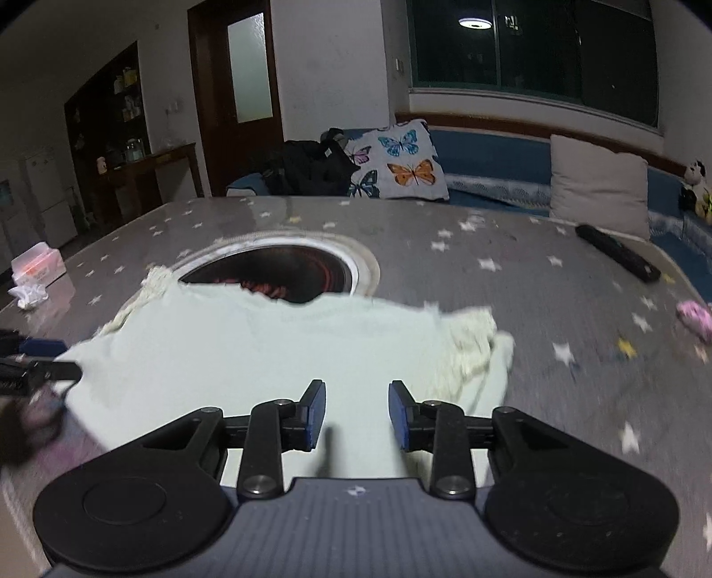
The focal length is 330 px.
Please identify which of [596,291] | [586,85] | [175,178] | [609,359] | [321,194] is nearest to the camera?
[609,359]

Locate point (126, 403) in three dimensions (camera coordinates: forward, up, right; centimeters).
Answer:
(21.2, -7.7, -18.4)

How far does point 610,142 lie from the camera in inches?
58.77

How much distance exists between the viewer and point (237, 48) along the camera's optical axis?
2.027 m

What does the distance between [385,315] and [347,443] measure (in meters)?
0.129

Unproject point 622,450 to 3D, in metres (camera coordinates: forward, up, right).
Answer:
(0.150, -0.094, 0.177)

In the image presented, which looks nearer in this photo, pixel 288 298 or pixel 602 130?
pixel 288 298

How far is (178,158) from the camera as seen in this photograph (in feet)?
7.556

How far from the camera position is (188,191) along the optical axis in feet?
8.891

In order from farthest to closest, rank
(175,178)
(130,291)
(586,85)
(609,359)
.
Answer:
(175,178) → (586,85) → (130,291) → (609,359)

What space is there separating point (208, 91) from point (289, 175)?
5.335 feet

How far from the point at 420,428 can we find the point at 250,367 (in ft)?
0.621

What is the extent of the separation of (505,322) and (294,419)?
0.770ft

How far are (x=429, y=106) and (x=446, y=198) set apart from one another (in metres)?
1.108

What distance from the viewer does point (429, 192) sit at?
4.987 feet

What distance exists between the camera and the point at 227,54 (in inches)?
81.44

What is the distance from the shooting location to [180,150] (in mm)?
2296

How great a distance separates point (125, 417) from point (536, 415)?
0.297 meters

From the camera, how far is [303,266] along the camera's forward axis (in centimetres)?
39.9

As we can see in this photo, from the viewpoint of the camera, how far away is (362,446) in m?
0.176

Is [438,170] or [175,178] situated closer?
[438,170]

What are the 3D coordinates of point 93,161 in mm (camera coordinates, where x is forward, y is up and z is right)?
(3070, 1975, -3515)

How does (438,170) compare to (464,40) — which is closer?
(438,170)
